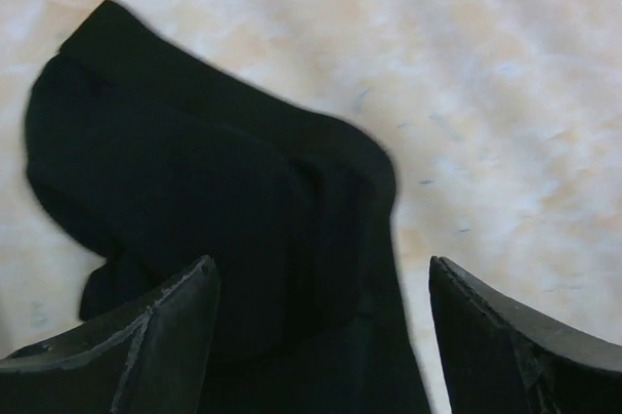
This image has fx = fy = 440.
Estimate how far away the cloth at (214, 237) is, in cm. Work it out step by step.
Real size ~ 13.8 cm
Edge pixels: (102, 255), (390, 210)
Apparent size = sqrt((390 - 102)**2 + (255 - 210)**2) = 291 px
Distance = focal length * real size / apparent size = 440 * 13.8 / 291 = 20.9 cm
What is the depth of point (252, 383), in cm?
19.5
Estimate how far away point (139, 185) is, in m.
0.198
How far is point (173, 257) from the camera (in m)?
0.196
